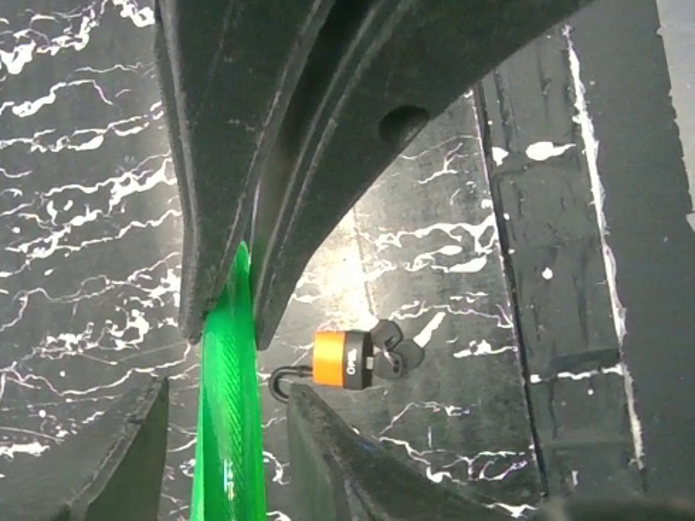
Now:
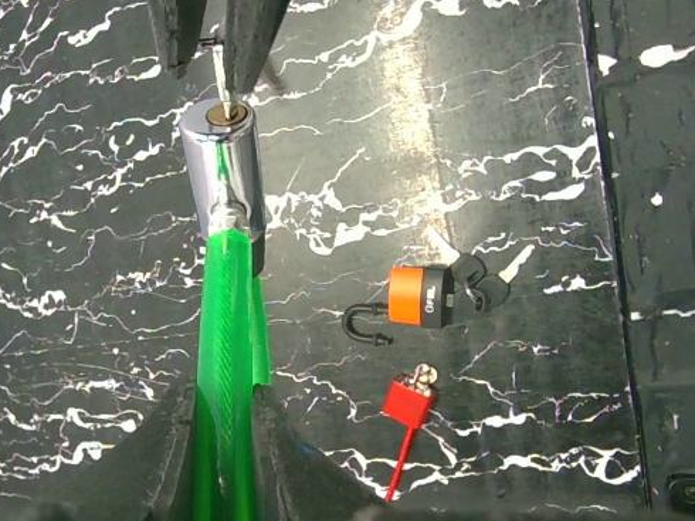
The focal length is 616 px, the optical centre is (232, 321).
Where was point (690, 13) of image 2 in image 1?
[563, 117]
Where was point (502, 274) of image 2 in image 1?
[417, 339]
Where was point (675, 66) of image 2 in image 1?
[555, 159]
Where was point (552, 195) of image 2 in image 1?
[459, 267]
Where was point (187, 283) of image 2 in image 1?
[119, 345]
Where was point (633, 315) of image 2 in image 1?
[533, 378]
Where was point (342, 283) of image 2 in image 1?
[269, 346]
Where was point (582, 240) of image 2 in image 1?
[486, 309]
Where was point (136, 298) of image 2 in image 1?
[66, 360]
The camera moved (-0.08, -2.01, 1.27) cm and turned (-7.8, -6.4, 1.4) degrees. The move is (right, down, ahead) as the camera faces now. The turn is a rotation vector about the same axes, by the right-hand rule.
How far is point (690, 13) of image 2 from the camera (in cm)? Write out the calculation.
Match in image 1: (563, 117)
Lens distortion: too large to triangulate
Estimated depth ≈ 37.5 cm
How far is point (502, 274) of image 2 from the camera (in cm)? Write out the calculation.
Match in image 1: (417, 339)
Lens distortion: small
Corrected for the turn = (417, 339) rotated by (7.8, 6.4, -1.4) degrees = (496, 248)
Shift in y = 248 - 274 = -26 px
Pixels from centre = 248 - 321 = -73 px
Depth = (focal length · move down - pixels from centre · move ahead) / shift = (616 · (-2.01) - (-73) · 1.27) / (-26) = (-1238.16 - (-92.71)) / (-26) = -1145.45 / (-26) = 44.1 cm
